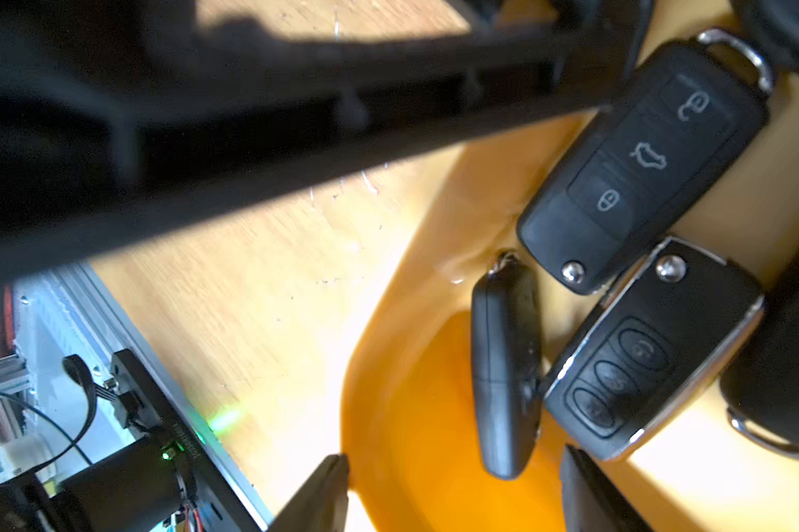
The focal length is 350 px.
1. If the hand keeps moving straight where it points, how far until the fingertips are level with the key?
2.0 cm.
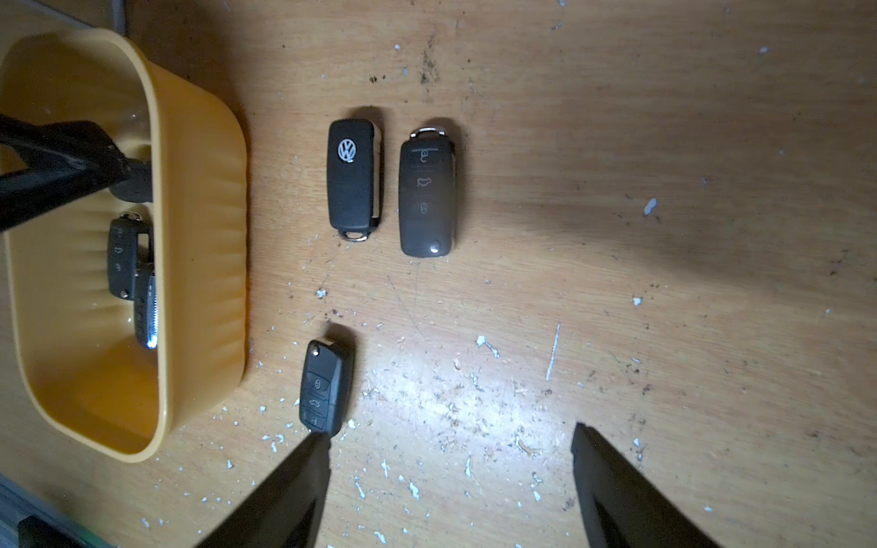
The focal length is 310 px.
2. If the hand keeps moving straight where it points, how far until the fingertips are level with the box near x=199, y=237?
11.8 cm.
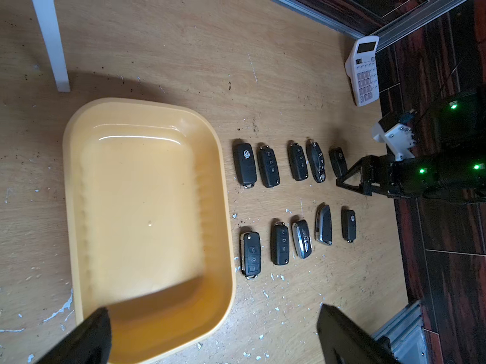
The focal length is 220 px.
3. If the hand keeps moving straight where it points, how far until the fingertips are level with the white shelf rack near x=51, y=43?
14.9 cm.
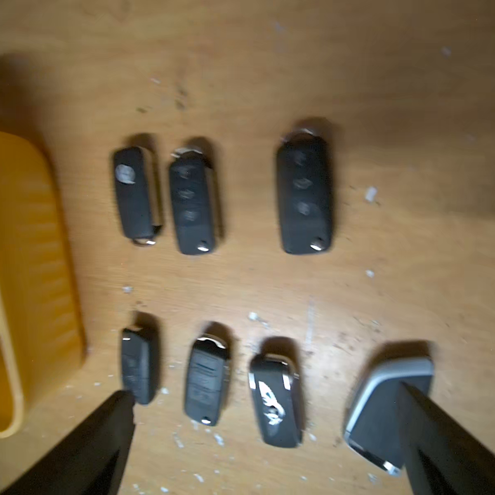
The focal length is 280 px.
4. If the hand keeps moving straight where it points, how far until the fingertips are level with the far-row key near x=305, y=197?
9.2 cm.
